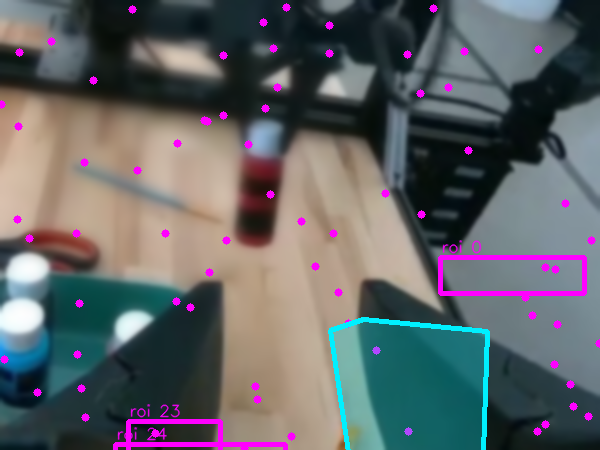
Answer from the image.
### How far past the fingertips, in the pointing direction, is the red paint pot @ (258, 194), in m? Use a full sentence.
Along where the gripper points, the separation between its tips and the red paint pot @ (258, 194) is 0.337 m.

